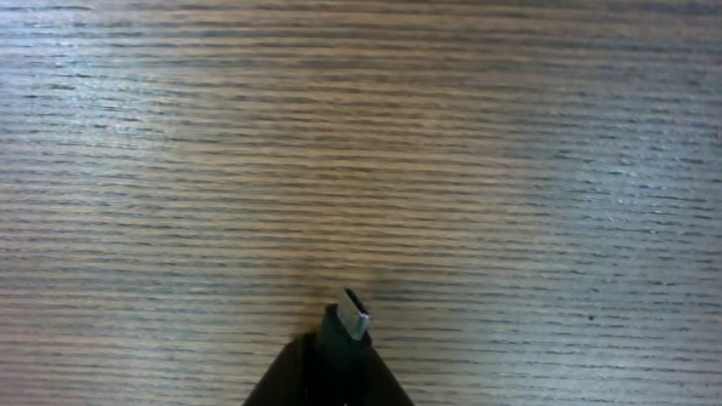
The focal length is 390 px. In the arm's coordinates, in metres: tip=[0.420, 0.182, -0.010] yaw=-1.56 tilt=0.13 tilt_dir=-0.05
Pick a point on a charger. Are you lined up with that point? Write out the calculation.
Charger: at (353, 320)
Where the gripper would land: (329, 361)
Offset right in the image ≈ 0.005 m
Offset up in the image ≈ 0.014 m
Image right, in the arm's axes = (cos(yaw), sin(yaw)) = (cos(-1.56), sin(-1.56)) = (0.011, -1.000)
Image up, in the arm's axes = (-sin(yaw), cos(yaw)) = (1.000, 0.011)
Move = offset right · image right + offset up · image up = 0.005 · (0.011, -1.000) + 0.014 · (1.000, 0.011) = (0.014, -0.005) m
New position = tip + move = (0.420, 0.182) + (0.014, -0.005) = (0.434, 0.177) m
Length of the move = √(0.014² + (-0.005)²) = 0.015 m
Lined up (within 0.02 m)? 0.015 < 0.02, so yes
